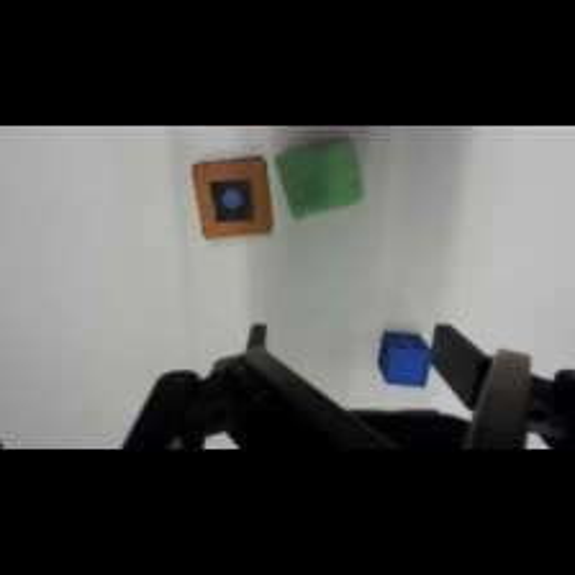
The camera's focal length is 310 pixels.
The image puts the blue cube at column 404, row 358 at a depth of forty-three centimetres.
The distance from the camera to the green block at column 319, row 175 comes out to thirty-seven centimetres.
The green block at column 319, row 175 and the blue cube at column 404, row 358 are twenty-seven centimetres apart.
The camera is separated from the surface at column 332, row 304 by forty-six centimetres.
The distance from the camera to the surface at column 11, row 296 comes out to forty-six centimetres.
The surface at column 98, row 183 appears at a camera distance of forty-two centimetres.
The image puts the surface at column 442, row 145 at a depth of forty centimetres.
